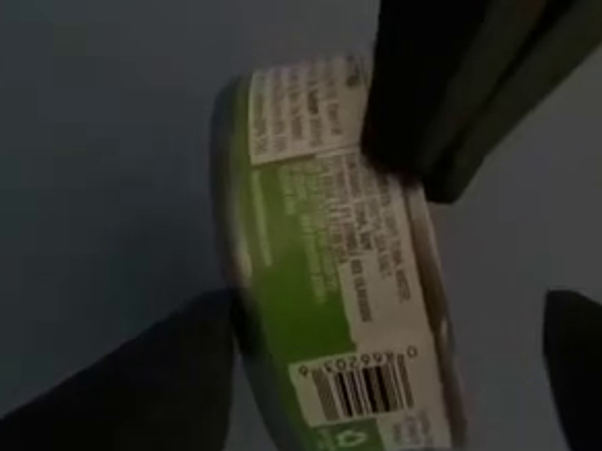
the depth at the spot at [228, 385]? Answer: 3.9 inches
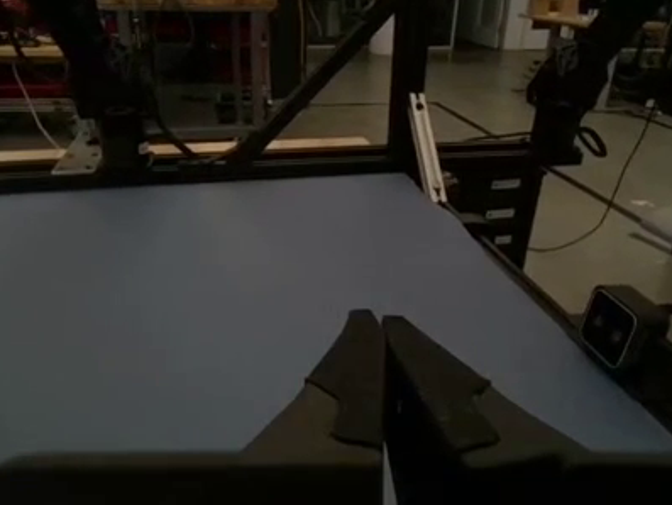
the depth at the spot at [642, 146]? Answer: 150.9 inches
